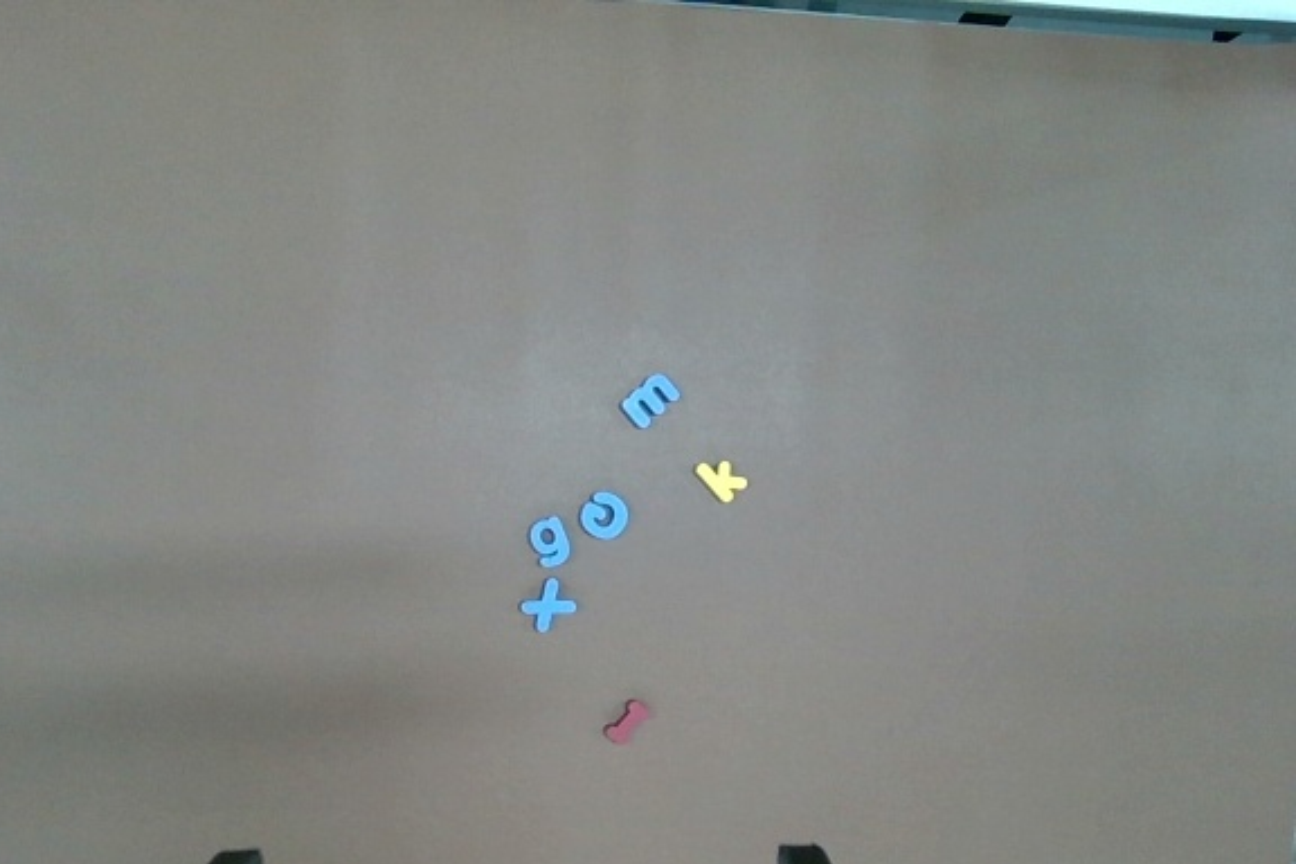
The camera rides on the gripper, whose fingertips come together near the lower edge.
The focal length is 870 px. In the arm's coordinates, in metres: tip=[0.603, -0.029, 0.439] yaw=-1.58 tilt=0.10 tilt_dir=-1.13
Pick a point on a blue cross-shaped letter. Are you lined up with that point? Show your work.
Blue cross-shaped letter: at (547, 606)
Spot straight below the gripper: (499, 585)
Gap right in the picture ~ 0.033 m
Gap up in the picture ~ -0.015 m
Picture right, in the arm's axes = (cos(yaw), sin(yaw)) = (cos(-1.58), sin(-1.58)) = (-0.009, -1.000)
Picture up, in the arm's axes = (-sin(yaw), cos(yaw)) = (1.000, -0.009)
Move = gap right * picture right + gap up * picture up = 0.033 * (-0.009, -1.000) + (-0.015) * (1.000, -0.009) = (-0.015, -0.033) m
Target = tip + move = (0.603, -0.029) + (-0.015, -0.033) = (0.588, -0.062) m
Length of the move = sqrt((-0.015)**2 + (-0.033)**2) = 0.036 m
Lined up (within 0.02 m)? 0.036 >= 0.02, so no
